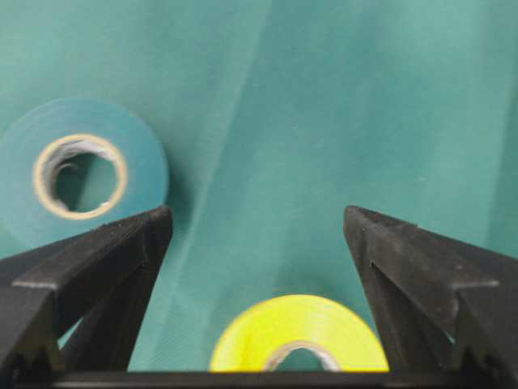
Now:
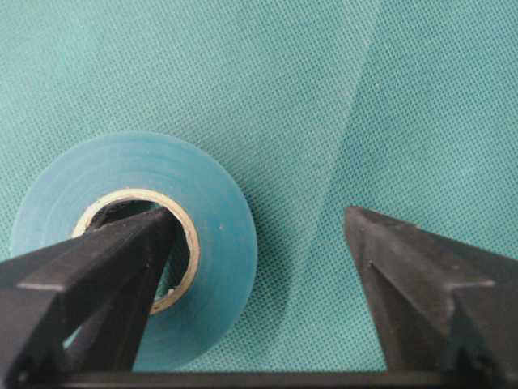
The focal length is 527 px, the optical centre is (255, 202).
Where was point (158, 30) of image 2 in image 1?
[104, 38]
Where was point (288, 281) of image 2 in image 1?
[193, 212]
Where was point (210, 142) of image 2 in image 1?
[139, 114]
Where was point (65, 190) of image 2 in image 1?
[32, 133]
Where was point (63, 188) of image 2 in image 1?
[30, 132]
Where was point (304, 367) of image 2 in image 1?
[204, 274]
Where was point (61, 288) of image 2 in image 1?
on the gripper
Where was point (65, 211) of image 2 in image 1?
[31, 147]
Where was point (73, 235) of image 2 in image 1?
[35, 164]
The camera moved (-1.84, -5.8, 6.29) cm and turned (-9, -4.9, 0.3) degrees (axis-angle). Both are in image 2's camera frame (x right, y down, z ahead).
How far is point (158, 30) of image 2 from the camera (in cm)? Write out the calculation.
Same point in image 1: (104, 38)
Lens distortion: small
Corrected for the turn = (104, 38) rotated by (9, 4.9, -0.3) degrees = (143, -53)
Disparity in y = -53 - 30 = -83 px
Pixels from centre = -53 - 202 = -255 px
Depth = (focal length * move down - pixels from centre * move ahead) / disparity = (527 * (-5.8) - (-255) * 6.29) / (-83) = (-3056.6 - (-1603.95)) / (-83) = -1452.65 / (-83) = 17.5 cm
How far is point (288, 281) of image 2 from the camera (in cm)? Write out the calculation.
Same point in image 1: (193, 212)
Lens distortion: small
Corrected for the turn = (193, 212) rotated by (9, 4.9, -0.3) degrees = (238, 129)
Disparity in y = 129 - 281 = -152 px
Pixels from centre = 129 - 202 = -73 px
Depth = (focal length * move down - pixels from centre * move ahead) / disparity = (527 * (-5.8) - (-73) * 6.29) / (-152) = (-3056.6 - (-459.17)) / (-152) = -2597.43 / (-152) = 17.1 cm
